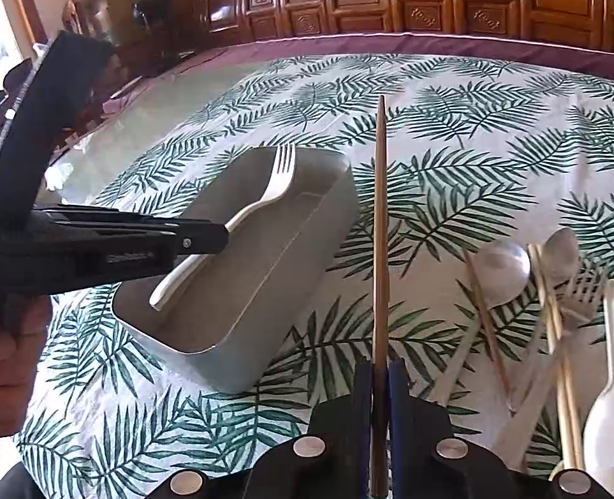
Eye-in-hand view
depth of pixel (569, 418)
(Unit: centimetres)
16 centimetres
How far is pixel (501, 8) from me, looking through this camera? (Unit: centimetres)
96 centimetres
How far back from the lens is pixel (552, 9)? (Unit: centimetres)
86 centimetres
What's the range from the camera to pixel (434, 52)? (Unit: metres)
0.95 metres
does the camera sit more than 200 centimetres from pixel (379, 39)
no
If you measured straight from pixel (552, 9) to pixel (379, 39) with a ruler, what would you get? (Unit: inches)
22 inches
